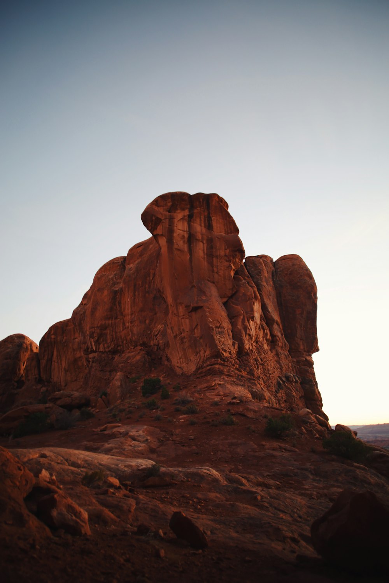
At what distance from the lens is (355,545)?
5.49m

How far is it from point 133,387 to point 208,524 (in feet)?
60.4

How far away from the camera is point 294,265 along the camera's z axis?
35312 mm

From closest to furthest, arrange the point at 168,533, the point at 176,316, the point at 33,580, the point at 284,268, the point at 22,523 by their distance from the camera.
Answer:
the point at 33,580 < the point at 22,523 < the point at 168,533 < the point at 176,316 < the point at 284,268

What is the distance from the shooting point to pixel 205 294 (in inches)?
945

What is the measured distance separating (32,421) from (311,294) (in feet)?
77.8

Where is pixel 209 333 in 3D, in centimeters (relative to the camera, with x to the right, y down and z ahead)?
(82, 236, 2255)

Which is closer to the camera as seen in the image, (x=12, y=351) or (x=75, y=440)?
(x=75, y=440)

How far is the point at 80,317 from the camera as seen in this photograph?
1387 inches

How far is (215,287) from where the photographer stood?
2516 centimetres

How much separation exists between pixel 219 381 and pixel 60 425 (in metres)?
8.19

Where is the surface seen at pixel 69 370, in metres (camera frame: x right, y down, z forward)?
(-11.67, 7.33, 37.53)

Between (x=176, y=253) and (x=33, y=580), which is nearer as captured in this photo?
(x=33, y=580)

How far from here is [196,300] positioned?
23.6m

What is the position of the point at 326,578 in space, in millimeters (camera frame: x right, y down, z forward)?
(1753, 3813, 5355)

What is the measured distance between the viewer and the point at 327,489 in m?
11.2

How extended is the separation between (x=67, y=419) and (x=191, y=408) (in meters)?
6.83

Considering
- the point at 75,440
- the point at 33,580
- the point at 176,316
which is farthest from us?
the point at 176,316

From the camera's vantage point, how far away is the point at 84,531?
546cm

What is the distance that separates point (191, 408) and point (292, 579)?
42.9 ft

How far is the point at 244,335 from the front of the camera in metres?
24.3

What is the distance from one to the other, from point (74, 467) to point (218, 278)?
1763 cm
